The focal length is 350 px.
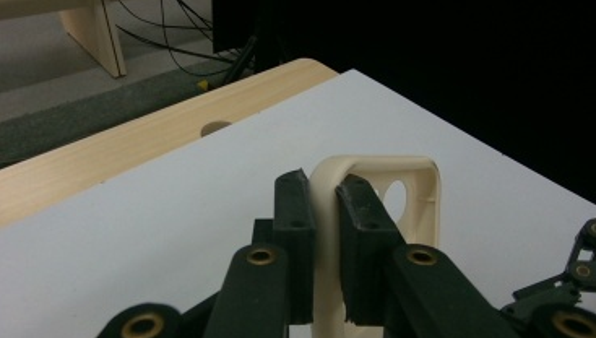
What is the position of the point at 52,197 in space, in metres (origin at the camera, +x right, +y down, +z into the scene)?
(-0.245, 0.028, 0.344)

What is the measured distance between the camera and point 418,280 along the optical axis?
63mm

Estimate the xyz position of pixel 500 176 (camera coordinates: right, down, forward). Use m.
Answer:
(0.241, 0.009, 0.421)

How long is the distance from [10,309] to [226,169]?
8.22 inches

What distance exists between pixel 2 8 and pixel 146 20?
0.880 metres

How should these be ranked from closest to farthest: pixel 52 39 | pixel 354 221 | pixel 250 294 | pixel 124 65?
pixel 250 294 → pixel 354 221 → pixel 124 65 → pixel 52 39

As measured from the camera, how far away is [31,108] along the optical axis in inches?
54.61

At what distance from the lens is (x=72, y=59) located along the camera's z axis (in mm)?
1673

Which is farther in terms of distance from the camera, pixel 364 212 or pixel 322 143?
pixel 322 143

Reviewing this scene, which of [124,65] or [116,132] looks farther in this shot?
[124,65]

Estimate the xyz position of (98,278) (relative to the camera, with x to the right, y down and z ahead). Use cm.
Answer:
(-15.7, 8.6, 27.1)

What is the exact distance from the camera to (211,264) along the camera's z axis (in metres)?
0.292

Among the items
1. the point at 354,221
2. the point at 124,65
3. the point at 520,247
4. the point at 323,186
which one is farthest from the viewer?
the point at 124,65

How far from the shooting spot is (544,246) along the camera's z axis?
35.4cm

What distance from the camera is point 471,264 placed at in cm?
32.9

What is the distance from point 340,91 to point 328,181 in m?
0.426

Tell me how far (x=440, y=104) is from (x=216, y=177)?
0.840 meters

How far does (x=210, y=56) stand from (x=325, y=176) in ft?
6.211

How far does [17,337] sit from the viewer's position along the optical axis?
234 millimetres

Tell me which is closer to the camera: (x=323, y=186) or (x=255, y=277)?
(x=255, y=277)

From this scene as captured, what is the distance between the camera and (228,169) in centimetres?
37.3

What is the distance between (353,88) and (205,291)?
0.359 meters

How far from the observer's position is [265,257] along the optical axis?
71mm
